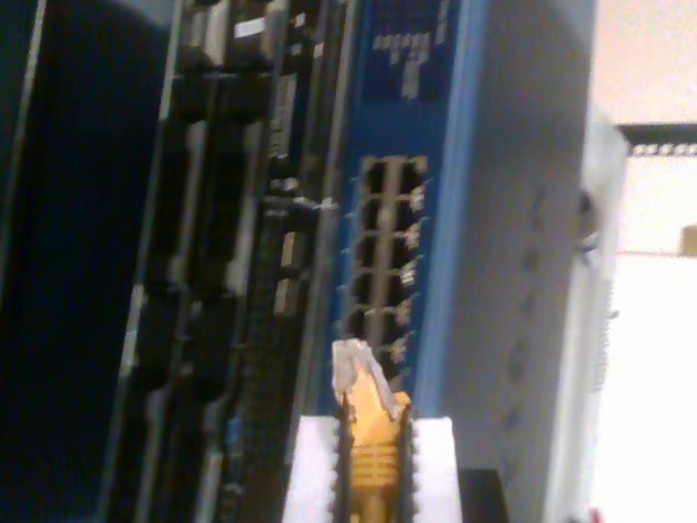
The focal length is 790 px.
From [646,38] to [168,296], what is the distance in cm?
320.5

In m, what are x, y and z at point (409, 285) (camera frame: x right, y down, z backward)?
(0.023, 0.009, -0.294)

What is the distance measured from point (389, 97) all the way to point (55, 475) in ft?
0.928

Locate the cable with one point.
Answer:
[372,477]

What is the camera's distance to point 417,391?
28.9 cm

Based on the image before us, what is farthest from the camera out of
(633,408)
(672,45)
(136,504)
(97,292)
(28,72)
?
(672,45)

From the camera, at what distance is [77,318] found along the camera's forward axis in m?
0.443

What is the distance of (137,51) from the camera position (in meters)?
0.474

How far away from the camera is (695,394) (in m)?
2.733

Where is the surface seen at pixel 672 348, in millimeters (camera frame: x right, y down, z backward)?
(1169, 314, -2842)

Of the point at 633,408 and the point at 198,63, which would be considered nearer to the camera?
the point at 198,63

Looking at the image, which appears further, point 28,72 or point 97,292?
point 97,292

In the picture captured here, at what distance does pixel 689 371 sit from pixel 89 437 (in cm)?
270.0

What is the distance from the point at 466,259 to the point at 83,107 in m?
0.239

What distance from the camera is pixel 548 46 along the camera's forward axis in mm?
394

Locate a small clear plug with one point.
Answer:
(353, 365)

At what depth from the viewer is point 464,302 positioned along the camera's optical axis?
0.318 meters

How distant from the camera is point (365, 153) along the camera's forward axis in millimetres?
306

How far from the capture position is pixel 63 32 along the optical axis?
426 mm
